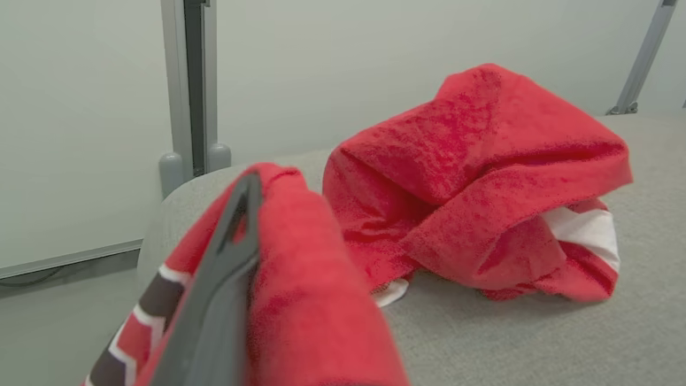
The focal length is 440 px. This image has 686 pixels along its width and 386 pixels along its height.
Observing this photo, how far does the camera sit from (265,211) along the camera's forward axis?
0.079m

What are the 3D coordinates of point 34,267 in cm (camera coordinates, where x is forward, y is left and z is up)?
(63.7, 50.0, -12.5)

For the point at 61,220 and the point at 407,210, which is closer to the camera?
the point at 407,210

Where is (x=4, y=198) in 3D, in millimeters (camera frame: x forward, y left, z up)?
(559, 491, -11)

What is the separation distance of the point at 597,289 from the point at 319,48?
533 mm

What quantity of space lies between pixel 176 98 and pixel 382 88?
0.375 m

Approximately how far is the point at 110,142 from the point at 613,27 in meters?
1.078

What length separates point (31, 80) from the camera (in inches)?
19.76

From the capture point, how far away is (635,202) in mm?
426

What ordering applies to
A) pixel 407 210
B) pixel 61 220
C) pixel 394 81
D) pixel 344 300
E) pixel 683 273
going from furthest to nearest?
pixel 394 81
pixel 61 220
pixel 683 273
pixel 407 210
pixel 344 300

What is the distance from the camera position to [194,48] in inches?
23.51

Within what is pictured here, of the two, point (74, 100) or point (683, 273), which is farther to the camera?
point (74, 100)

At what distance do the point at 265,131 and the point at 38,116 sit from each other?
348 mm

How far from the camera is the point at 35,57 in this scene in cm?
49.2

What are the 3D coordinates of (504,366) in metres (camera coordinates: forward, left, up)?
(0.260, -0.088, -0.096)

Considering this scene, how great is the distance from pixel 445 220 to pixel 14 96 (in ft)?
1.853

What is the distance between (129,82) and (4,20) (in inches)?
6.59

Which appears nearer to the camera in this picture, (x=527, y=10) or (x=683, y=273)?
(x=683, y=273)

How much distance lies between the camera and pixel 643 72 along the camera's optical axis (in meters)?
1.178

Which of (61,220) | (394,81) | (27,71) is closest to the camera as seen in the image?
(27,71)

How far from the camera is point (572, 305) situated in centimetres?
30.4

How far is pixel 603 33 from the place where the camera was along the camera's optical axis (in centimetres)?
102.0

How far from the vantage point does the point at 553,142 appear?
0.233m
